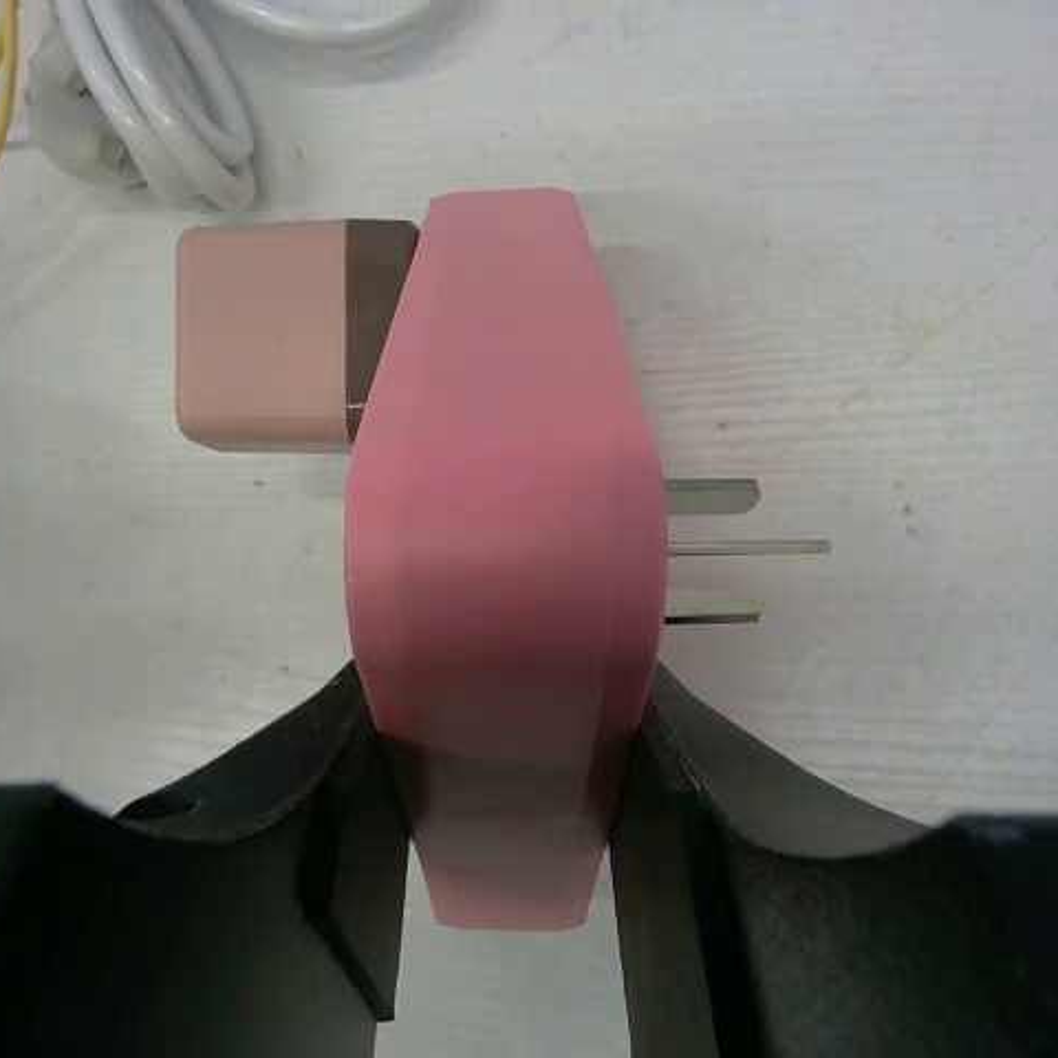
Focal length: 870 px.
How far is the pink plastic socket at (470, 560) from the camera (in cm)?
8.1
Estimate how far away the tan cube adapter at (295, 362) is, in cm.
15.7
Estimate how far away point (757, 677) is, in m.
0.20
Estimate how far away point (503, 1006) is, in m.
0.21
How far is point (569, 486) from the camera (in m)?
0.08
